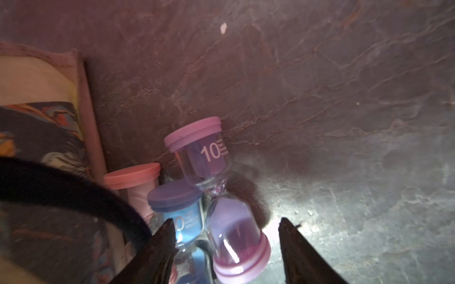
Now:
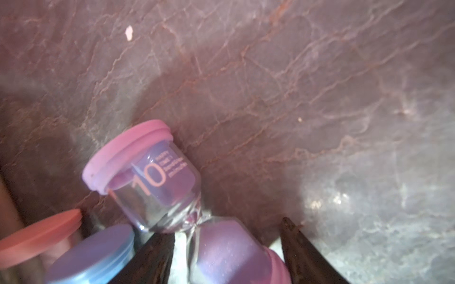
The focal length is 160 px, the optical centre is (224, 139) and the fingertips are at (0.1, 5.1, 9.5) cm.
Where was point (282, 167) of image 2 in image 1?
[337, 141]
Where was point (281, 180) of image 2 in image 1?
[335, 152]
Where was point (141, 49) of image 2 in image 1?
[231, 41]
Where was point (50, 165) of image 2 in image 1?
[138, 126]
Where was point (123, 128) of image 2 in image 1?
[204, 101]
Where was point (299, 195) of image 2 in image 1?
[350, 166]
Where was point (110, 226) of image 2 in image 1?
[179, 179]
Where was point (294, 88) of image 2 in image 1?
[355, 78]
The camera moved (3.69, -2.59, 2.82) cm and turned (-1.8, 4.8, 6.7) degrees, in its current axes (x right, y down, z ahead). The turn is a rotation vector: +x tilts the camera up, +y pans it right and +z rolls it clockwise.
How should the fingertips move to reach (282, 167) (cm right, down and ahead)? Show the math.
In image 1: (337, 141)
Lens distortion: small
With the camera's turn undone = (337, 141) rotated by (1.8, -4.8, -6.7) degrees = (317, 124)
Shift in y = 124 − 167 = -43 px
Pixels from centre = 124 − 139 = -15 px
Depth = (focal length × move down − pixels from centre × move ahead) / shift = (160 × (-2.59) − (-15) × 2.82) / (-43) = (-414.4 − (-42.3)) / (-43) = -372.1 / (-43) = 8.7 cm
Right of the camera = (x − centre x) × depth / focal length = (282 − 224) × 8.7 / 160 = 3.2 cm
Down from the camera = (y − centre y) × depth / focal length = (167 − 139) × 8.7 / 160 = 1.5 cm
From the fingertips = (right, down, depth) − fingertips = (3.2, 1.5, 8.7) − (0.1, 5.1, 9.5) = (3.1, -3.6, -0.8) cm
Between the fingers? no
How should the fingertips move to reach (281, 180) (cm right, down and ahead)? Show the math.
In image 1: (335, 152)
Lens distortion: small
With the camera's turn undone = (335, 152) rotated by (1.8, -4.8, -6.7) degrees = (317, 135)
Shift in y = 135 − 180 = -45 px
Pixels from centre = 135 − 139 = -4 px
Depth = (focal length × move down − pixels from centre × move ahead) / shift = (160 × (-2.59) − (-4) × 2.82) / (-45) = (-414.4 − (-11.28)) / (-45) = -403.12 / (-45) = 9.0 cm
Right of the camera = (x − centre x) × depth / focal length = (281 − 224) × 9.0 / 160 = 3.2 cm
Down from the camera = (y − centre y) × depth / focal length = (180 − 139) × 9.0 / 160 = 2.3 cm
From the fingertips = (right, down, depth) − fingertips = (3.2, 2.3, 9.0) − (0.1, 5.1, 9.5) = (3.1, -2.8, -0.5) cm
Between the fingers? no
